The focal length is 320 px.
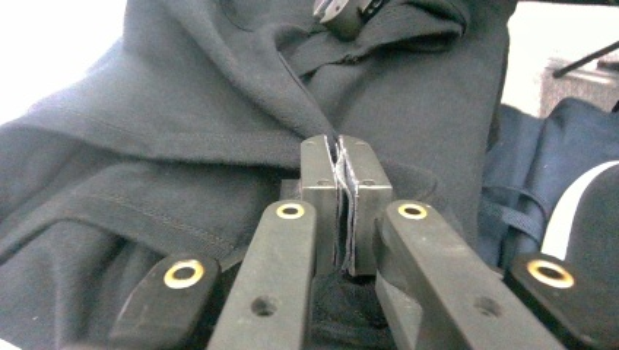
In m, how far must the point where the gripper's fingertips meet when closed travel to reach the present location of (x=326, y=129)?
0.033

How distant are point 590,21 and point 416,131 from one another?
1.466 metres

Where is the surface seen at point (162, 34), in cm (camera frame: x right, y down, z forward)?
(-7.9, -7.6, 17.1)

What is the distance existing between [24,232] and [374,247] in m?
0.145

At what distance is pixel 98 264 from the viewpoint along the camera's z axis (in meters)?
0.126

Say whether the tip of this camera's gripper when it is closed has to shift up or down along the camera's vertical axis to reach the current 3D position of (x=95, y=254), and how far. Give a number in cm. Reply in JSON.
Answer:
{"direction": "down", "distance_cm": 2.5}

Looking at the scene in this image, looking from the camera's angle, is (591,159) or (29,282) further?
(591,159)

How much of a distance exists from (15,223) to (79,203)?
0.038m

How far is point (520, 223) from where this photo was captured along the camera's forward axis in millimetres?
218

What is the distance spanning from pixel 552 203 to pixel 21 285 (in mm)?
307

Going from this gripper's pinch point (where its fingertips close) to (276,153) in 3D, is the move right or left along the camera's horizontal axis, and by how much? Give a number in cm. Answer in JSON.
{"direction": "left", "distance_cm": 2.3}

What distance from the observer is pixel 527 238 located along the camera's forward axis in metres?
0.213

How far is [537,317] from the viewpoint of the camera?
0.055 meters

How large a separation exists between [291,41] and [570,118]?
26.5cm

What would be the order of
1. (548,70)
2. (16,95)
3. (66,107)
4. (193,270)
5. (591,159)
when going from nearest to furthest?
(193,270) → (66,107) → (16,95) → (591,159) → (548,70)

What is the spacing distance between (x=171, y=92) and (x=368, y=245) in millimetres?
126

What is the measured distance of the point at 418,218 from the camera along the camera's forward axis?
0.239ft

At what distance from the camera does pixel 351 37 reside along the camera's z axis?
18.4 centimetres

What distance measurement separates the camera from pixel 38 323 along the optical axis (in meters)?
0.117

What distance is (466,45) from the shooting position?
0.193 meters

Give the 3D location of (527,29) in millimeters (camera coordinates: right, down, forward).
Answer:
(802, -528, 1143)

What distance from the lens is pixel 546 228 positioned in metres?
0.213

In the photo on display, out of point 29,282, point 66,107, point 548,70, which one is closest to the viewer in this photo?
point 29,282

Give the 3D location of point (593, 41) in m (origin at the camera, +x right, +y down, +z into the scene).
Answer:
(0.980, -0.456, 1.079)

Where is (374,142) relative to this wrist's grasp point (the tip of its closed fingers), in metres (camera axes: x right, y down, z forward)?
(0.023, -0.023, 0.047)

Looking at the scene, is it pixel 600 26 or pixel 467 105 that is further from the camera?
pixel 600 26
